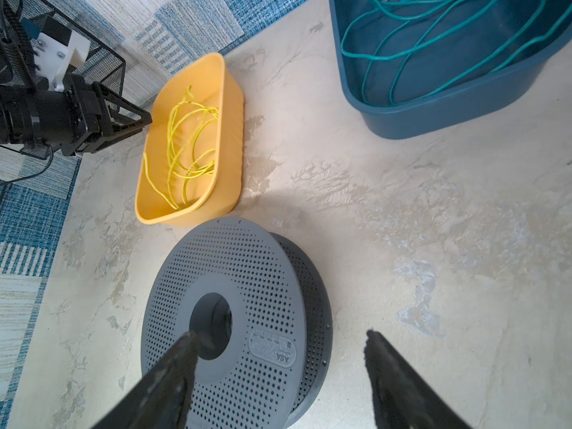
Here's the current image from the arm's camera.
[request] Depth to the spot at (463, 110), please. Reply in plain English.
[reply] Around 8.1 inches.
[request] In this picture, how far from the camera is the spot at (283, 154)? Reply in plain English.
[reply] Close to 12.9 inches.
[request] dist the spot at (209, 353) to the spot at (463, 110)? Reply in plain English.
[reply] Roughly 12.0 inches.
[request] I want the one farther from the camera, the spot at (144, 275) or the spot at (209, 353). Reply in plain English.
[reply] The spot at (144, 275) is further away.
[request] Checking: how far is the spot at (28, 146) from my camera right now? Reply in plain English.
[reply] Approximately 10.4 inches.
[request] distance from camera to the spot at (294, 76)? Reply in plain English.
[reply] About 14.2 inches.
